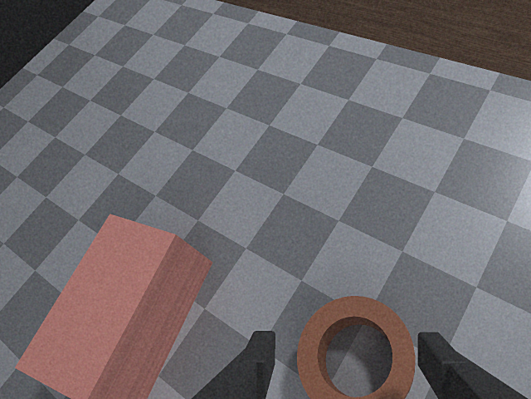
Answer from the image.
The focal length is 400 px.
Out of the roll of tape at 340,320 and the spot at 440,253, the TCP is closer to the roll of tape at 340,320.
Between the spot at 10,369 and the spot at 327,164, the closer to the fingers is the spot at 327,164.
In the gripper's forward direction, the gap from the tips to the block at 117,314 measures 3 centimetres.
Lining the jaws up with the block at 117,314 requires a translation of 10 centimetres left and 0 centimetres up.
